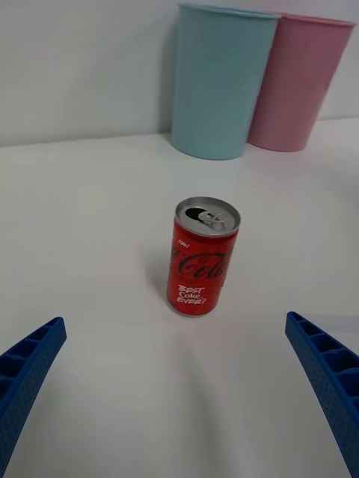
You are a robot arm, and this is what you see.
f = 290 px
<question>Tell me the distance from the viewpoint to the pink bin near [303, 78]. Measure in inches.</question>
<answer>About 21 in</answer>
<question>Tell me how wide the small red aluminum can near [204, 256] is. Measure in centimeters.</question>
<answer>About 5 cm</answer>
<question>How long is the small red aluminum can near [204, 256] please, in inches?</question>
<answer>About 4 in</answer>
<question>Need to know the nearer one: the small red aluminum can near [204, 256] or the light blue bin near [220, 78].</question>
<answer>The small red aluminum can</answer>
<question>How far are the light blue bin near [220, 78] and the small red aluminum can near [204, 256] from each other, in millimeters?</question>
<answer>About 368 mm</answer>
